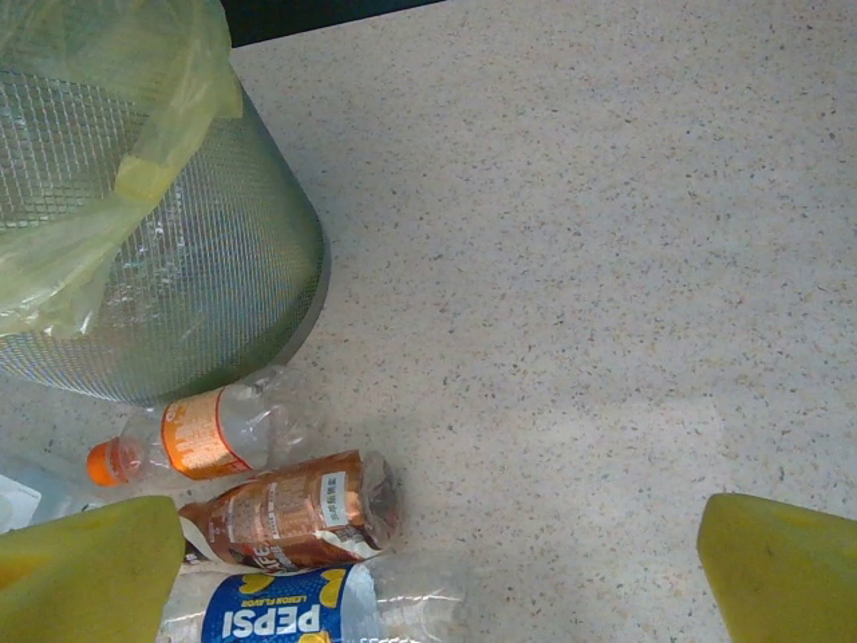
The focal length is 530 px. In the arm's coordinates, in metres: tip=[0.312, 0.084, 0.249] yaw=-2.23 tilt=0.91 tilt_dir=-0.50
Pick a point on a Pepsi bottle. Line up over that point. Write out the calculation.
Pepsi bottle: pixel (288, 610)
Spot straight below the gripper: (522, 554)
Offset right in the picture ≈ -0.116 m
Offset up in the picture ≈ -0.027 m
Picture right, in the arm's axes = (cos(yaw), sin(yaw)) = (cos(-2.23), sin(-2.23)) = (-0.612, -0.790)
Picture up, in the arm's axes = (-sin(yaw), cos(yaw)) = (0.790, -0.612)
Move = offset right × picture right + offset up × picture up = -0.116 × (-0.612, -0.790) + (-0.027) × (0.790, -0.612) = (0.050, 0.108) m
New position = tip + move = (0.312, 0.084) + (0.050, 0.108) = (0.362, 0.192) m
Length of the move = √(0.050² + 0.108²) = 0.119 m
Lined up before moving (within 0.02 m)? 0.119 ≥ 0.02, so no
